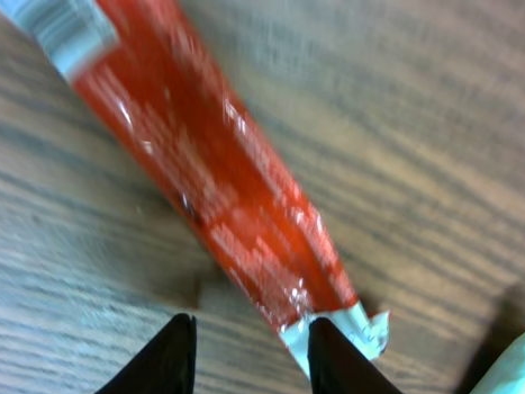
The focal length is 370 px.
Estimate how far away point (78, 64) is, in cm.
7.8
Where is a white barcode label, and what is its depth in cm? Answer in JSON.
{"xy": [68, 24], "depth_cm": 7.5}
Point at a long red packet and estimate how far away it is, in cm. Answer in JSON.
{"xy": [121, 45], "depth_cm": 7.9}
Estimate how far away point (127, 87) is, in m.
0.082
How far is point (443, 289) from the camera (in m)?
0.124
